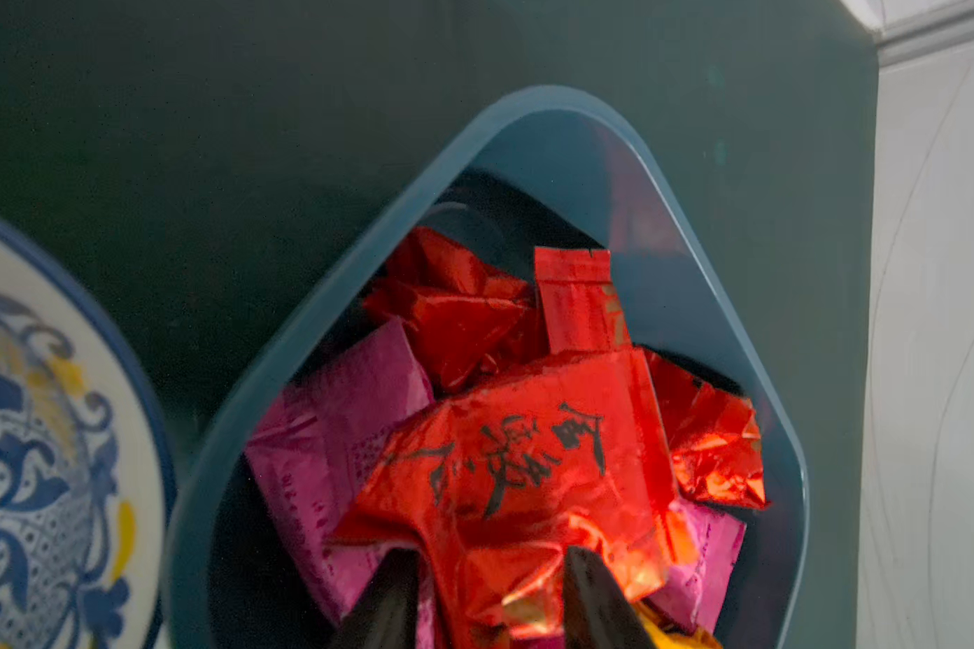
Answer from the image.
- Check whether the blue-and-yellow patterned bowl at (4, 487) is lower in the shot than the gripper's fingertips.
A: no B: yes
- A: no
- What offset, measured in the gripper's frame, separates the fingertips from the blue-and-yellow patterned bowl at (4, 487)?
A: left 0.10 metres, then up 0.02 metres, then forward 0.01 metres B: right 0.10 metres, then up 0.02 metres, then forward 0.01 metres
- A: left 0.10 metres, then up 0.02 metres, then forward 0.01 metres
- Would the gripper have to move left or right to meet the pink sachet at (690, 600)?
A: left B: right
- B: right
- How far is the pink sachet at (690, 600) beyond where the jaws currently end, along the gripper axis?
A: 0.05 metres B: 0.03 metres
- A: 0.05 metres
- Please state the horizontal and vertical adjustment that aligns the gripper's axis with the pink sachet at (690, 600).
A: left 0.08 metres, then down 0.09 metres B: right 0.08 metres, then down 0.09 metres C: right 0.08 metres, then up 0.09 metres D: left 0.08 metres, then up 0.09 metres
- B: right 0.08 metres, then down 0.09 metres
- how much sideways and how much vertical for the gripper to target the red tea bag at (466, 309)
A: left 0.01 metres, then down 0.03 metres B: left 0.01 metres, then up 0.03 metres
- B: left 0.01 metres, then up 0.03 metres
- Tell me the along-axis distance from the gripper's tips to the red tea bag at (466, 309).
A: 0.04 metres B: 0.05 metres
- B: 0.05 metres
